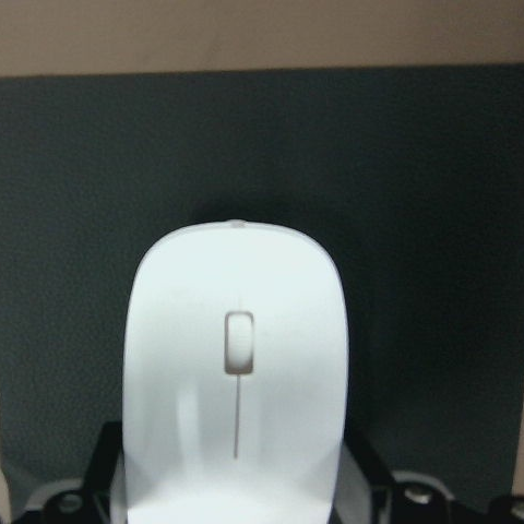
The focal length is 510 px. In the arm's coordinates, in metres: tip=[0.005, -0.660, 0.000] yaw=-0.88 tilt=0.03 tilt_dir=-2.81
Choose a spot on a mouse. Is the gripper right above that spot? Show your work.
Mouse: pixel (236, 359)
Where the gripper would land: (226, 444)
Error right in the image ≈ 0.002 m
Error up in the image ≈ 0.036 m
Image right, in the arm's axes = (cos(yaw), sin(yaw)) = (cos(-0.88), sin(-0.88)) = (0.637, -0.771)
Image up, in the arm's axes = (-sin(yaw), cos(yaw)) = (0.771, 0.637)
Move = error right × image right + error up × image up = 0.002 × (0.637, -0.771) + 0.036 × (0.771, 0.637) = (0.029, 0.021) m
Target = tip + move = (0.005, -0.660) + (0.029, 0.021) = (0.034, -0.639) m
Length of the move = √(0.029² + 0.021²) = 0.036 m
Lined up (within 0.02 m)? 0.036 ≥ 0.02, so no
